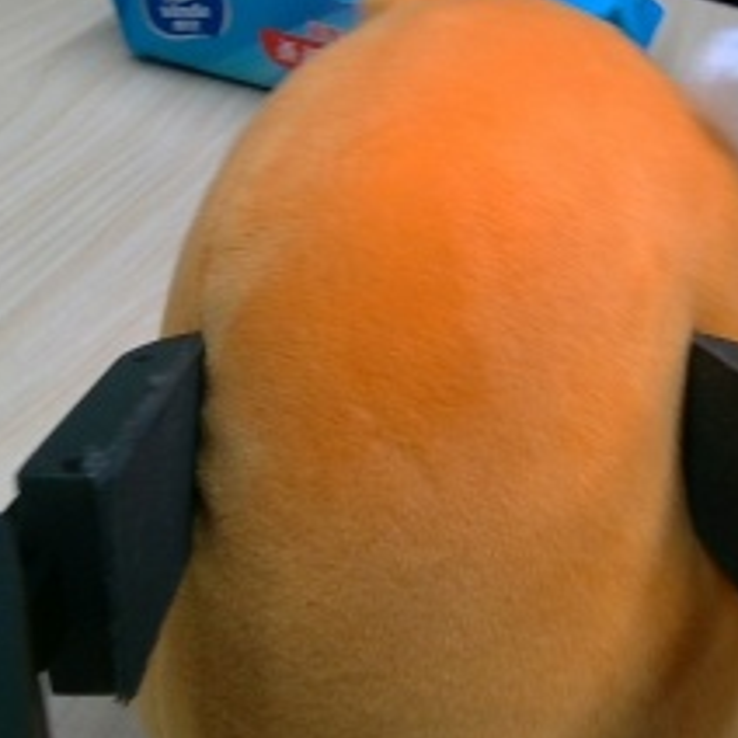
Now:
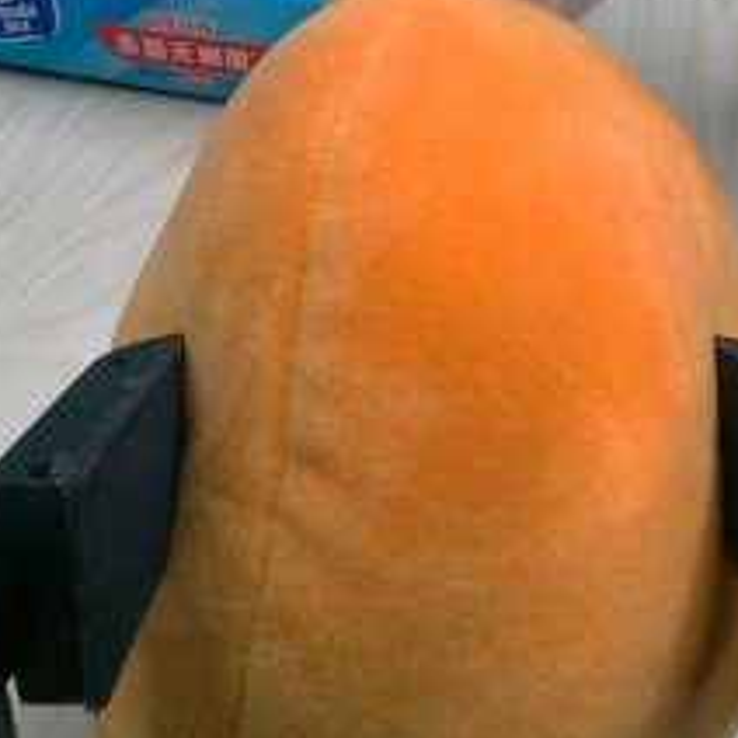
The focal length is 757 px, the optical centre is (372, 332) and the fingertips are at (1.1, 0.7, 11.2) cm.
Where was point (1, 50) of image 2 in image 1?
[166, 46]
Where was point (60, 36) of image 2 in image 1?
[225, 38]
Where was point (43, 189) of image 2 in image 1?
[197, 176]
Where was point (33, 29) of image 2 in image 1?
[200, 29]
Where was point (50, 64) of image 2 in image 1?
[209, 63]
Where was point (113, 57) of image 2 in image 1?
[271, 61]
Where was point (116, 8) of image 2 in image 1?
[284, 17]
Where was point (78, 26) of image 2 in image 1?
[244, 29]
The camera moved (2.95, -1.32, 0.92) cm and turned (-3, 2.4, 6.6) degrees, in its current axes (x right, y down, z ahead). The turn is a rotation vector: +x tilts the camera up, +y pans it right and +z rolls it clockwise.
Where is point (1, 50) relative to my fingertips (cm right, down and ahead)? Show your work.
Match in image 1: (166, 46)
Lens distortion: small
Without the rotation = (166, 46) rotated by (3, -2.4, -6.6) degrees = (92, 24)
Shift in x = 92 - 1 = 91 px
Pixels from centre = 92 - 372 = -280 px
Depth = (focal length × move right - pixels from centre × move ahead) / shift = (757 × 2.95 - (-280) × 0.92) / 91 = (2233.15 - (-257.6)) / 91 = 2490.75 / 91 = 27.4 cm
Right of the camera ≈ -13.6 cm
Down from the camera ≈ -10.3 cm
From the fingertips = (right, down, depth) - fingertips = (-13.6, -10.3, 27.4) - (1.1, 0.7, 11.2) = (-14.7, -11.0, 16.2) cm
Between the fingers? no
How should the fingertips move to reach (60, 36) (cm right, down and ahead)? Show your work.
Match in image 1: (225, 38)
Lens distortion: small
Without the rotation = (225, 38) rotated by (3, -2.4, -6.6) degrees = (152, 10)
Shift in x = 152 - 60 = 92 px
Pixels from centre = 152 - 372 = -220 px
Depth = (focal length × move right - pixels from centre × move ahead) / shift = (757 × 2.95 - (-220) × 0.92) / 92 = (2233.15 - (-202.4)) / 92 = 2435.55 / 92 = 26.5 cm
Right of the camera = (x - centre x) × depth / focal length = (60 - 372) × 26.5 / 757 = -10.9 cm
Down from the camera = (y - centre y) × depth / focal length = (36 - 332) × 26.5 / 757 = -10.4 cm
From the fingertips = (right, down, depth) - fingertips = (-10.9, -10.4, 26.5) - (1.1, 0.7, 11.2) = (-12.0, -11.1, 15.3) cm
Between the fingers? no
